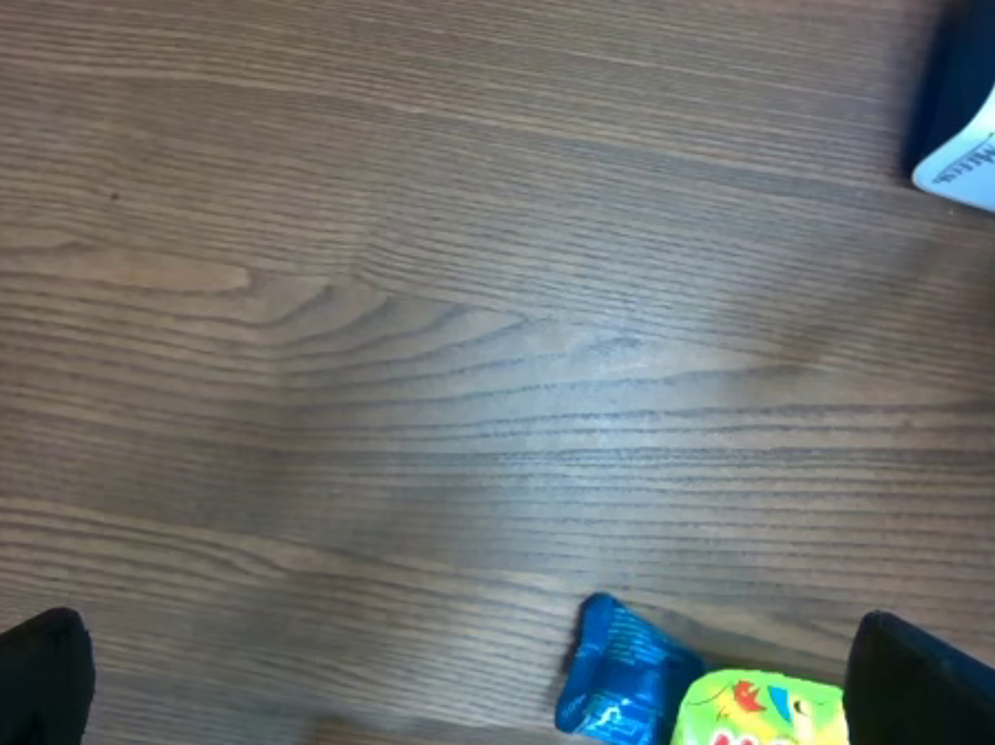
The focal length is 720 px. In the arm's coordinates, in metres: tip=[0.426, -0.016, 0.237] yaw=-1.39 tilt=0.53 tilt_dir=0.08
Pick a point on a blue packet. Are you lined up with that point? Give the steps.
Blue packet: at (637, 670)
Going straight down, the gripper lands at: (427, 508)
Error right in the image ~ 0.092 m
Error up in the image ~ -0.069 m
Image right, in the arm's axes = (cos(yaw), sin(yaw)) = (cos(-1.39), sin(-1.39)) = (0.180, -0.984)
Image up, in the arm's axes = (-sin(yaw), cos(yaw)) = (0.984, 0.180)
Move = error right * image right + error up * image up = 0.092 * (0.180, -0.984) + (-0.069) * (0.984, 0.180) = (-0.051, -0.103) m
Target = tip + move = (0.426, -0.016) + (-0.051, -0.103) = (0.375, -0.119) m
Length of the move = sqrt((-0.051)**2 + (-0.103)**2) = 0.115 m
Lined up (within 0.02 m)? 0.115 >= 0.02, so no
